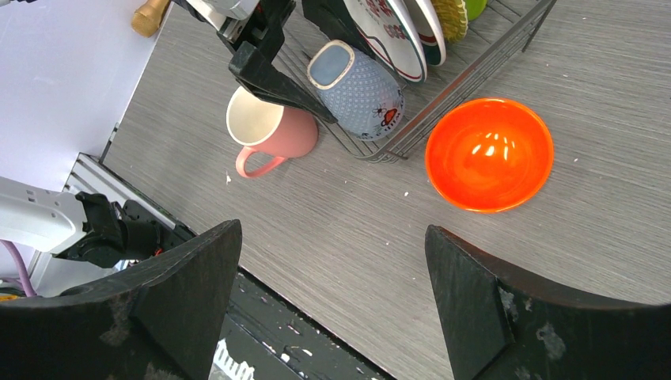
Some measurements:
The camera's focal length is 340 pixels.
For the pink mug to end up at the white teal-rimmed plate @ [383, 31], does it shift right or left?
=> right
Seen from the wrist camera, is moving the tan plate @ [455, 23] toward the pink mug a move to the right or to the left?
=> left
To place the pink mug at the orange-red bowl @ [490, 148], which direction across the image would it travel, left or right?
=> right
